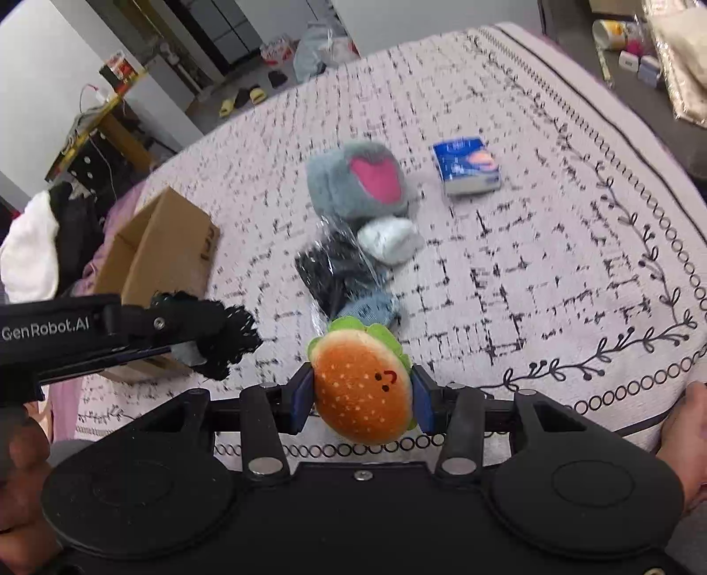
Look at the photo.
Input: Please report the distance between the lens and point (620, 172). In millimetres, please. Reply in plain English.
Output: Point (620, 172) sits about 213 mm away.
Input: What's the distance from my viewpoint to the blue tissue pack located at (468, 166)? In millimetres, please. Reply in plain English.
Output: Estimated at 262 mm.
Input: Say which is nearer to the lens: point (296, 262) or the plush hamburger located at (362, 389). Reply in plain English.
Output: The plush hamburger located at (362, 389), by the look of it.
Input: What is the direct line distance between the plush hamburger located at (362, 389) and point (271, 36)? In millimetres, please. Reply in plain English.
Output: About 2876 mm apart.
Input: Is point (222, 132) more remote from the camera than point (153, 55)? Answer yes or no.
Output: No.
Input: What's the depth to point (590, 212)? In millimetres, please. Reply in plain English.
Output: 219 mm, roughly.
Input: How far is point (349, 226) from me, looking through this camera? In millimetres, please. Reply in plain English.
Output: 268 mm from the camera.
Input: How far is point (271, 36) from where the picture was taken? In millimetres, please. Reply in plain English.
Output: Looks like 1980 mm.
